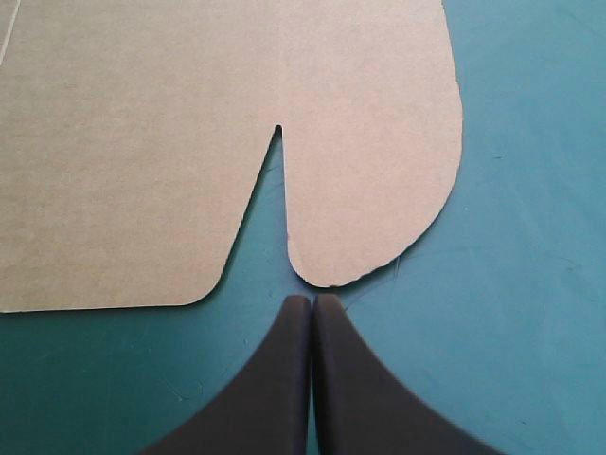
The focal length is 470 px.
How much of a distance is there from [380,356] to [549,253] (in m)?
0.09

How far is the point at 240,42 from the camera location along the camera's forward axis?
0.28 m

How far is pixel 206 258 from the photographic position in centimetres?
23.0

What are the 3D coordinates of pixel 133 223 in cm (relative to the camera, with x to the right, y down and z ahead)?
(-8.6, 0.9, 24.1)

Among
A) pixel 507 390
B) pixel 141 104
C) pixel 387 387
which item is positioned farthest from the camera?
pixel 141 104

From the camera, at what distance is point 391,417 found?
0.224 feet

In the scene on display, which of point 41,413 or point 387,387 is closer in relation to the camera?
point 387,387

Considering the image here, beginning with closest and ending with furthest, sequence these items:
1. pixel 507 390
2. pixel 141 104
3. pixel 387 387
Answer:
pixel 387 387
pixel 507 390
pixel 141 104

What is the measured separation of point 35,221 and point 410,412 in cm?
23.6

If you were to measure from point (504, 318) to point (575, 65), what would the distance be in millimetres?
143

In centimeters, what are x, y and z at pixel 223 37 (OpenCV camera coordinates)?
(-4.7, -10.1, 28.3)

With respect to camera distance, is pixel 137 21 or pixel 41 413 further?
pixel 137 21

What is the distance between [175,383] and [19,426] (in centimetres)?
7.1

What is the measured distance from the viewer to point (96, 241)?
239 millimetres

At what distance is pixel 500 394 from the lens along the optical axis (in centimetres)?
19.3

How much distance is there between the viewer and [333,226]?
22.9 cm

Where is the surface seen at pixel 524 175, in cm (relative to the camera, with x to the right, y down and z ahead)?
(10.8, -1.4, 22.9)

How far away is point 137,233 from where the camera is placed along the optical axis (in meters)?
0.24

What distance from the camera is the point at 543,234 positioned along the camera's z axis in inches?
8.54

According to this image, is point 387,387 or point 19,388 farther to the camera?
point 19,388

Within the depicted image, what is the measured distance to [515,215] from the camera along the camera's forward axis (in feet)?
0.73

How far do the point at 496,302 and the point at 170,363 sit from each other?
0.484 ft

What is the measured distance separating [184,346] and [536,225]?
17.2 centimetres
